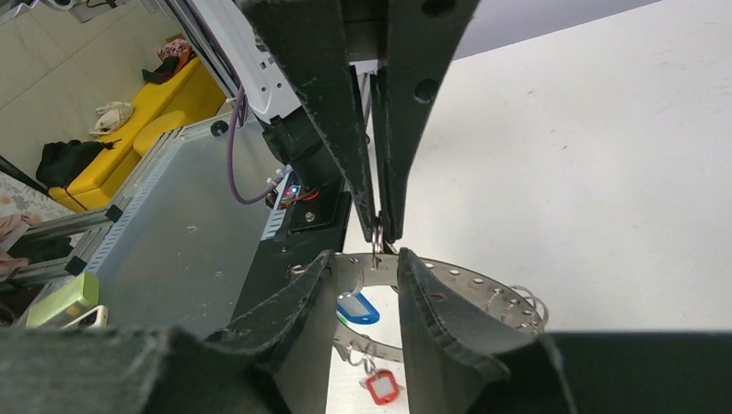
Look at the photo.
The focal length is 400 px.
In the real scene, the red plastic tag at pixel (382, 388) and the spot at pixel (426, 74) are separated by 29.9 centimetres, point to point.
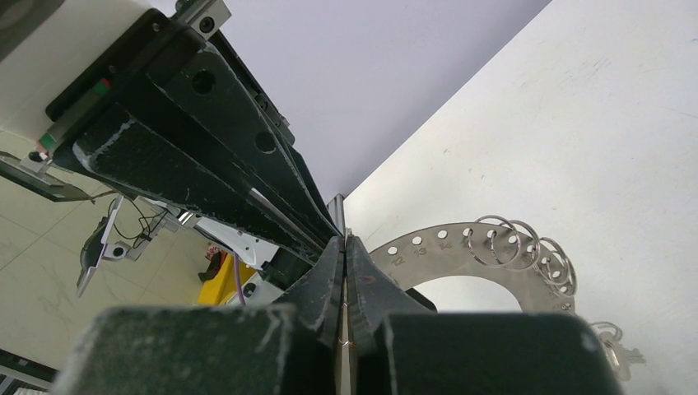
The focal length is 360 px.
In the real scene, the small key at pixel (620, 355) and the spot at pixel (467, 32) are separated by 63.4 centimetres, point to point.
